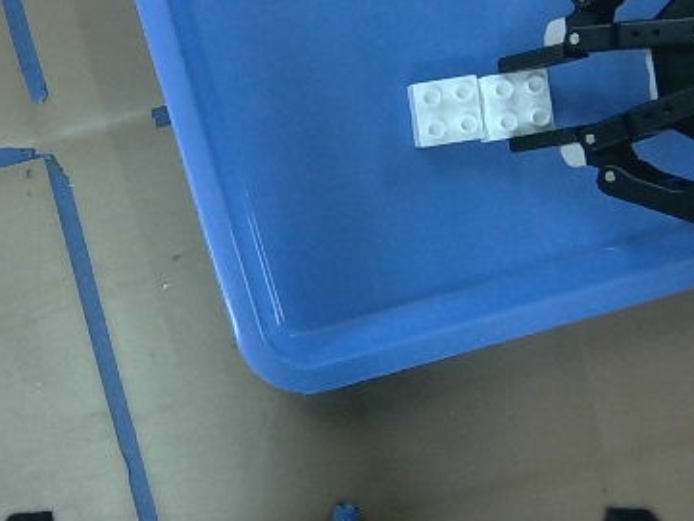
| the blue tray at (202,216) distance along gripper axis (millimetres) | 281 |
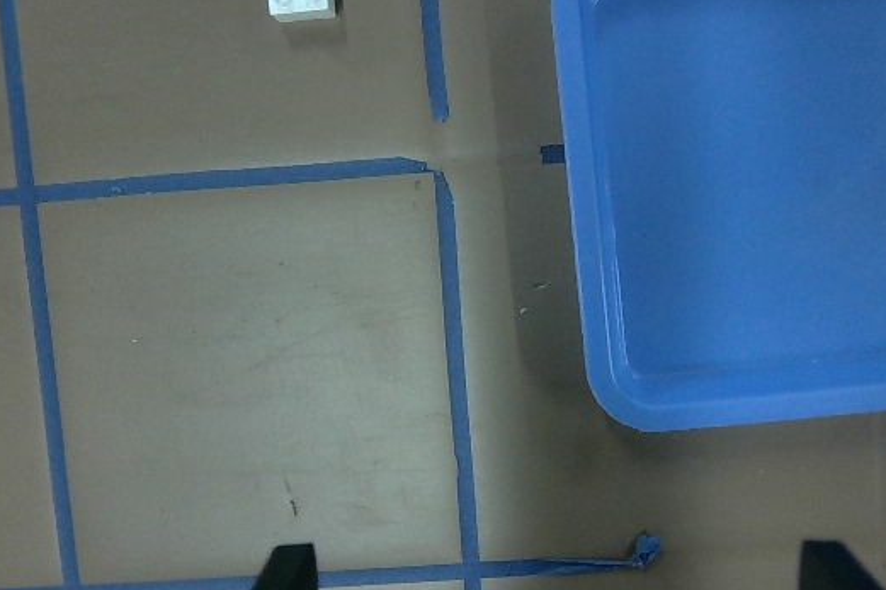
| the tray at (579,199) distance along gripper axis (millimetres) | 263 |
